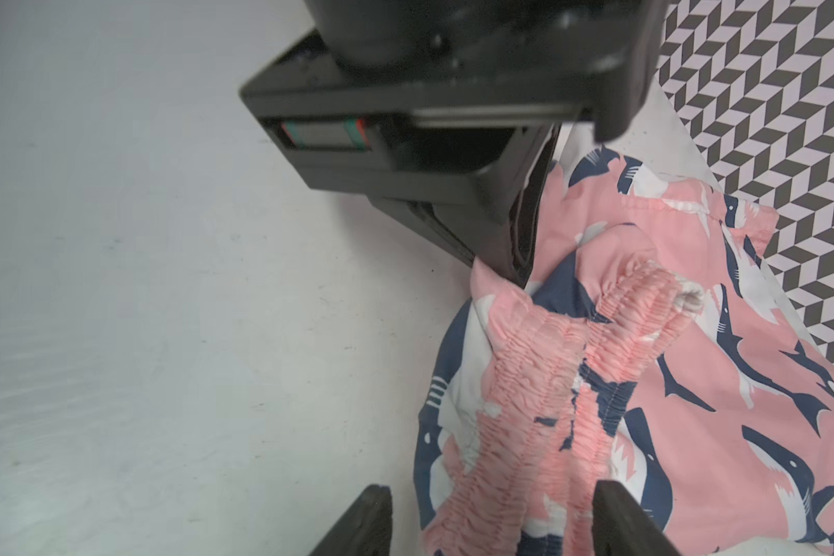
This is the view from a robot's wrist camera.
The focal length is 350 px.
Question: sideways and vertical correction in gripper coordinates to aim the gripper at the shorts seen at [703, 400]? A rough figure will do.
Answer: 6 inches right / 2 inches down.

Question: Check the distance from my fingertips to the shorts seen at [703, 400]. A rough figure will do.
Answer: 7 inches.

